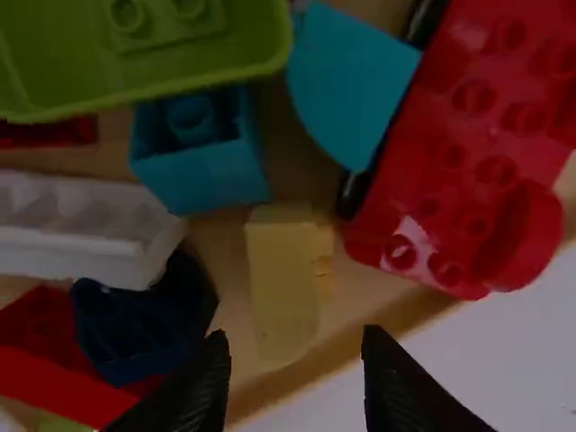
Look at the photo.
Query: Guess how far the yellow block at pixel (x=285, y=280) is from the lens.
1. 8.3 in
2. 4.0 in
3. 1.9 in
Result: 2
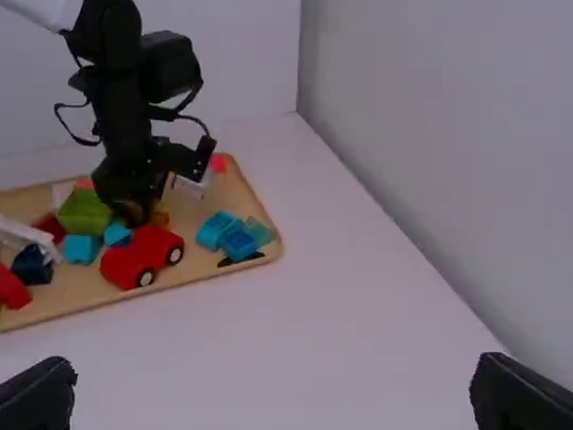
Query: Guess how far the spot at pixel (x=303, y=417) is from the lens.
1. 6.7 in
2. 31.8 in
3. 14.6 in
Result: 3
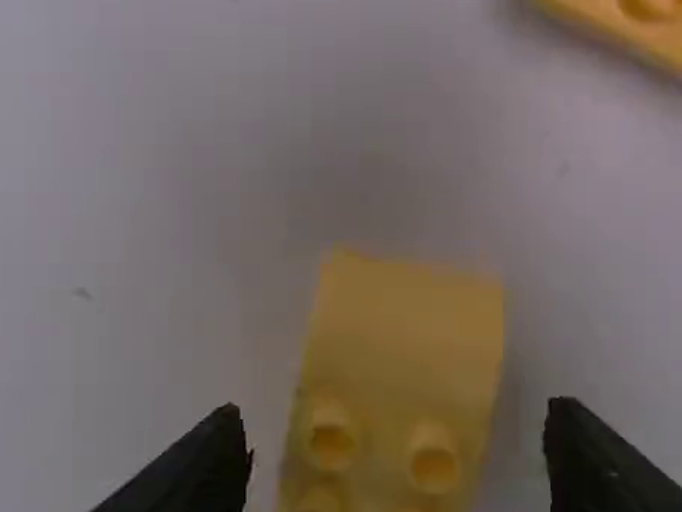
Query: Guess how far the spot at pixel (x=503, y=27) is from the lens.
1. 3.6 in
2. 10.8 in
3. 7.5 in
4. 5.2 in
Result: 1
